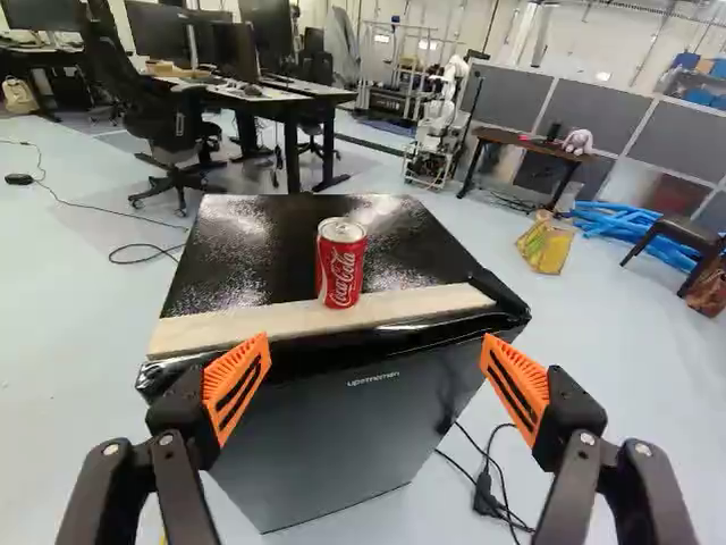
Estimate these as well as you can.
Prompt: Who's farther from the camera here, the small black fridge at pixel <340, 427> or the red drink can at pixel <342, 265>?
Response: small black fridge

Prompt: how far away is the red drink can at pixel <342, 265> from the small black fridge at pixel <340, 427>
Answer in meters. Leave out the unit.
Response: 0.27

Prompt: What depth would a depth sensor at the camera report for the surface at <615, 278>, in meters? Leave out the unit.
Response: 2.10

